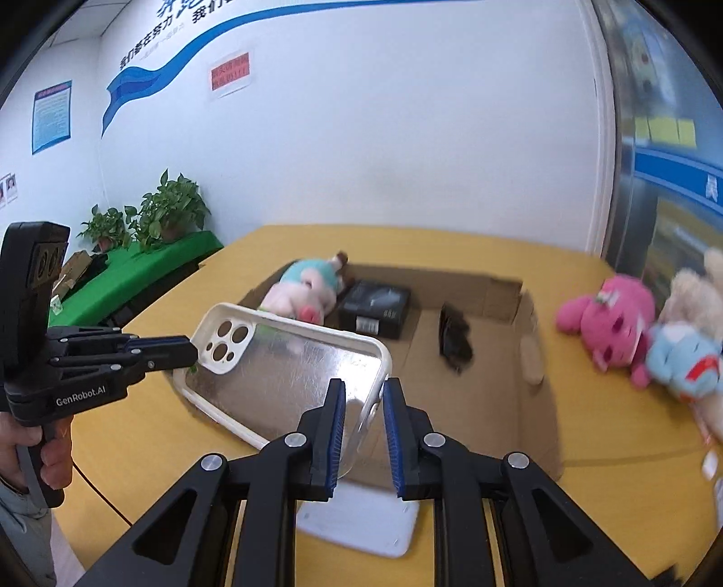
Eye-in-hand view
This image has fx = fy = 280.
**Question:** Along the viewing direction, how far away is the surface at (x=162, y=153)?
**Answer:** 109.3 centimeters

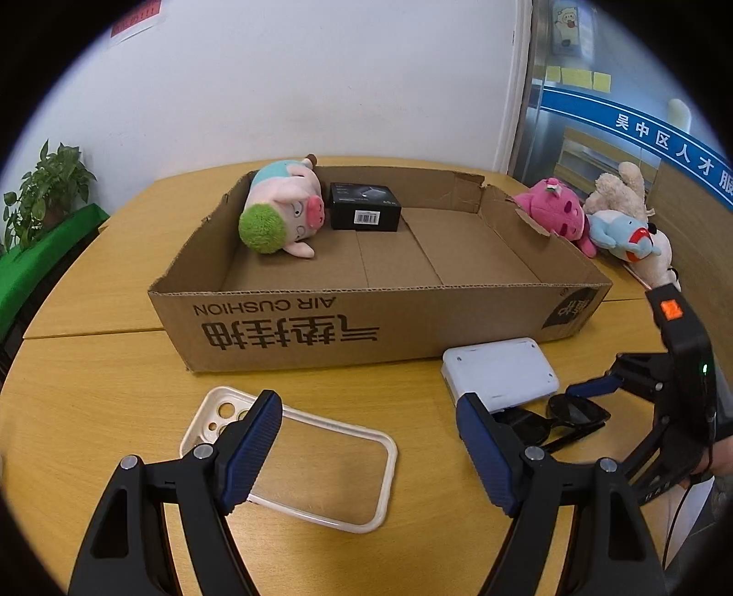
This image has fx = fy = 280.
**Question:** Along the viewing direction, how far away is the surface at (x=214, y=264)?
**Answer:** 26.8 centimeters

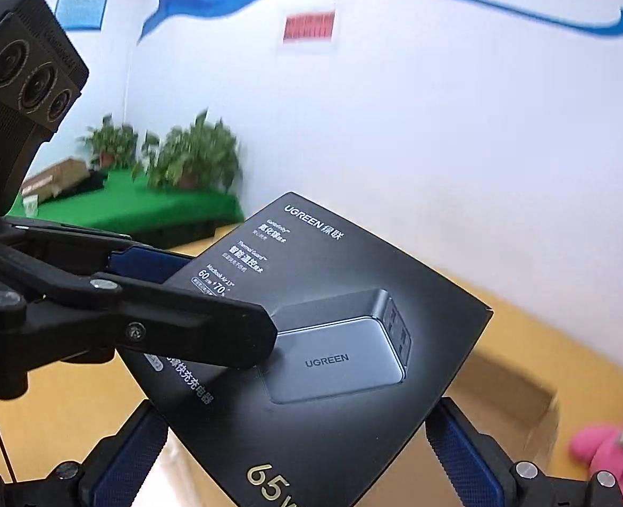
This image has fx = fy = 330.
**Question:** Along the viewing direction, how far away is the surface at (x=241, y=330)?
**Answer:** 8.0 centimeters

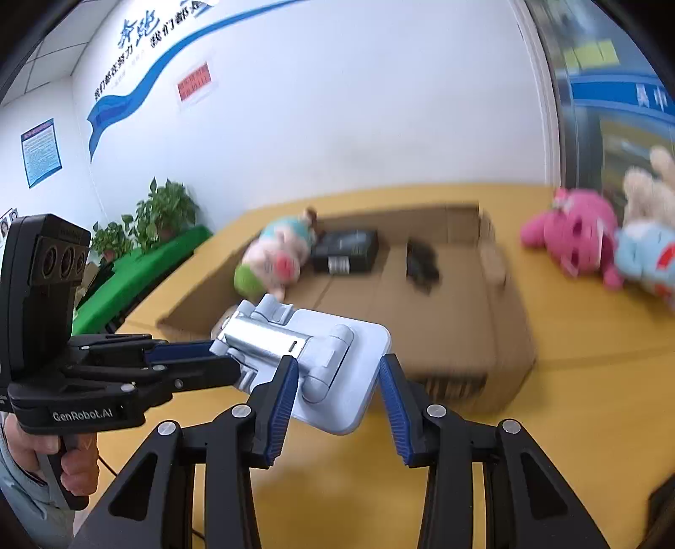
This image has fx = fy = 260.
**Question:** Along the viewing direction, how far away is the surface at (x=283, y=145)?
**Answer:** 90.5 centimeters

